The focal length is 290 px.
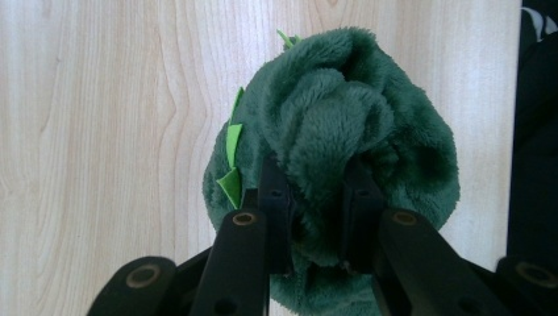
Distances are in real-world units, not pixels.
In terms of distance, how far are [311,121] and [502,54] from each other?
0.205 m

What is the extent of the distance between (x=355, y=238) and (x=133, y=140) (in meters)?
0.198

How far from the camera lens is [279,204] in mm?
76

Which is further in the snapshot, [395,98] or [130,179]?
[130,179]

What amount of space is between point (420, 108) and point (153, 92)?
19.1cm

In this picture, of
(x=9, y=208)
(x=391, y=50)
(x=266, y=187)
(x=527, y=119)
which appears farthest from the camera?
(x=527, y=119)

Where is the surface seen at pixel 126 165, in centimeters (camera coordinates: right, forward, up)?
(-11.8, 22.1, -0.5)

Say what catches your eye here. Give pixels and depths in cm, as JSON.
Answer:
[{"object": "plush toy", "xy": [342, 119], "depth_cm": 8.1}]

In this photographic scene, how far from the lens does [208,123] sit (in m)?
0.216

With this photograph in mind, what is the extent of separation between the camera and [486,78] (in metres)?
0.205

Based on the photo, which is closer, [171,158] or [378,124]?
[378,124]

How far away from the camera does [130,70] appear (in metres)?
0.218

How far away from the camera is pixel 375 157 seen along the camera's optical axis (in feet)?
0.342

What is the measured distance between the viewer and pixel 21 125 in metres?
0.224

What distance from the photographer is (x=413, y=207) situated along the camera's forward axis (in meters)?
0.100

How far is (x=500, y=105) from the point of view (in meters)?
0.206

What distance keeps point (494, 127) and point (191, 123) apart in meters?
0.223

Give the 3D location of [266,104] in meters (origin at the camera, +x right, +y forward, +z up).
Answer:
(-0.004, 0.090, 0.017)
